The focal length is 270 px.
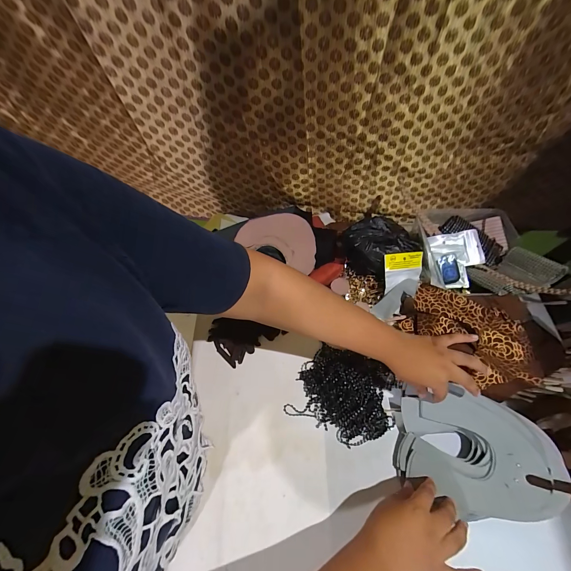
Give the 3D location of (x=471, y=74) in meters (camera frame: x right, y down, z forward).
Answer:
(0.261, -0.295, 0.377)

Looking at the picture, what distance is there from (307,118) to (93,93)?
1.149 feet

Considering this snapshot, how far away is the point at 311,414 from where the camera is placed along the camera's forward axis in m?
0.432

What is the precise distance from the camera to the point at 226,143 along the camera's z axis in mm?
499

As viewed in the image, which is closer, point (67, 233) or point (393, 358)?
point (67, 233)

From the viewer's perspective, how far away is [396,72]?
15.21 inches

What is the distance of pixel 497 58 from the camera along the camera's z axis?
1.173ft

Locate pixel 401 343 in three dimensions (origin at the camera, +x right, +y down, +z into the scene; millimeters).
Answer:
(154, 78, 355)

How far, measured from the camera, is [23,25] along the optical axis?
0.363 m

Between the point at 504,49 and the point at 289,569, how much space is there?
72.9 cm

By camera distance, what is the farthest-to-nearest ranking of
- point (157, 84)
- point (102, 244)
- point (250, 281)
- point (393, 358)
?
point (157, 84), point (393, 358), point (250, 281), point (102, 244)

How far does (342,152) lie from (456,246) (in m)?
0.285

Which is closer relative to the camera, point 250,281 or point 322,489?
point 250,281

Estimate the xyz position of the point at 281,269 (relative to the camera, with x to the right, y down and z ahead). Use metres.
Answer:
(-0.005, -0.018, 0.304)

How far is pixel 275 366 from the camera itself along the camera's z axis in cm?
46.6

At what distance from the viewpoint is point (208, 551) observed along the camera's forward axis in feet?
1.143

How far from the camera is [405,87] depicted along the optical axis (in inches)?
15.65

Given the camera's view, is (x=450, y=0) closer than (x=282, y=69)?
Yes

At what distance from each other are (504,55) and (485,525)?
640 mm

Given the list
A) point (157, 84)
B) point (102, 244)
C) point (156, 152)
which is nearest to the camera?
point (102, 244)

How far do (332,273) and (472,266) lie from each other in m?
0.276

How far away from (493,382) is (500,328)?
89mm

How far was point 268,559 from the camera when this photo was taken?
0.353 m
